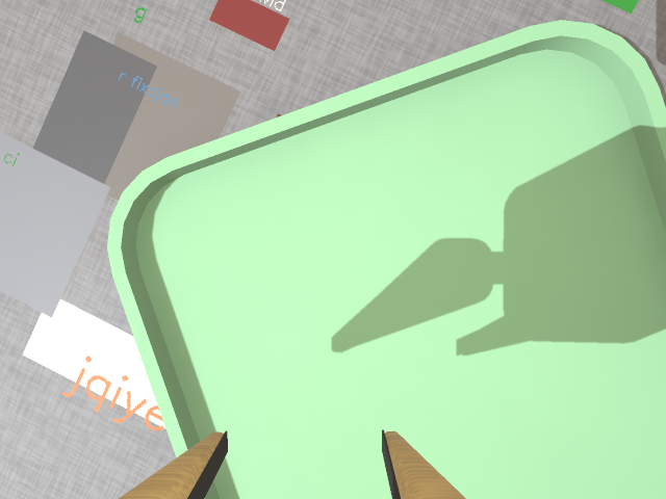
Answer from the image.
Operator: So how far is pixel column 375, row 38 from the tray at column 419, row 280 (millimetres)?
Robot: 100 millimetres
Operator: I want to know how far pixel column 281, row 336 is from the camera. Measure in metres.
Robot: 0.162 metres
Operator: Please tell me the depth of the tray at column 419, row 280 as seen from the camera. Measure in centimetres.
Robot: 15.8 centimetres
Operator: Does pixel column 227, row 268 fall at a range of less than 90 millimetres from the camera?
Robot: No
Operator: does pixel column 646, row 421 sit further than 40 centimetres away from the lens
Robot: No
